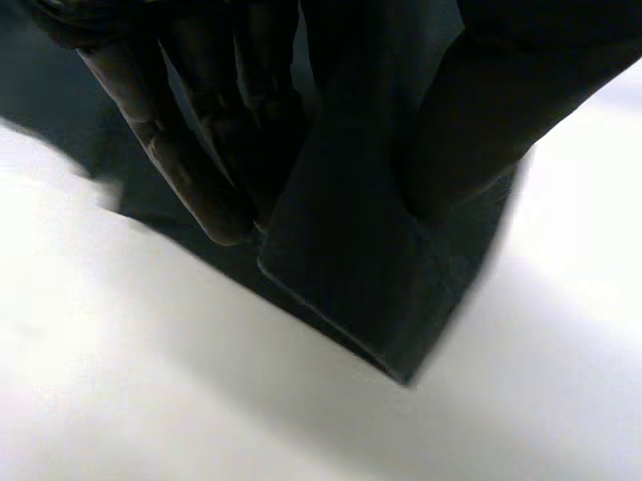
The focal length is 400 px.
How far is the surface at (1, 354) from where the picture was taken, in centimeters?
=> 21.2
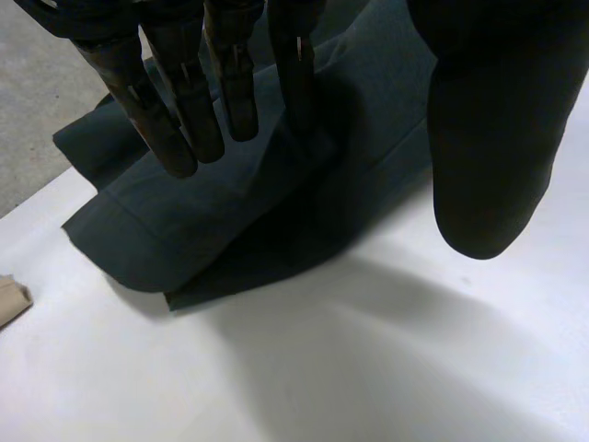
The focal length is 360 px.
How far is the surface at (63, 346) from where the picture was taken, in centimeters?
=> 22.5
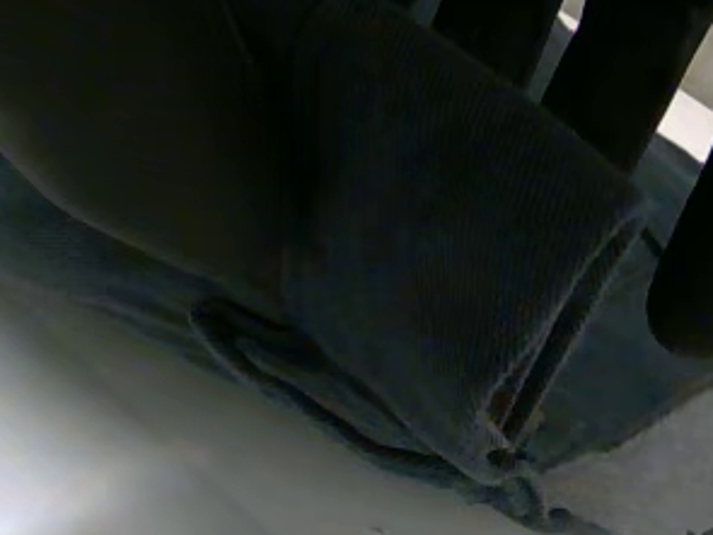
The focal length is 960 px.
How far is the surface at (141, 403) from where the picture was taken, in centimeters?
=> 21.7
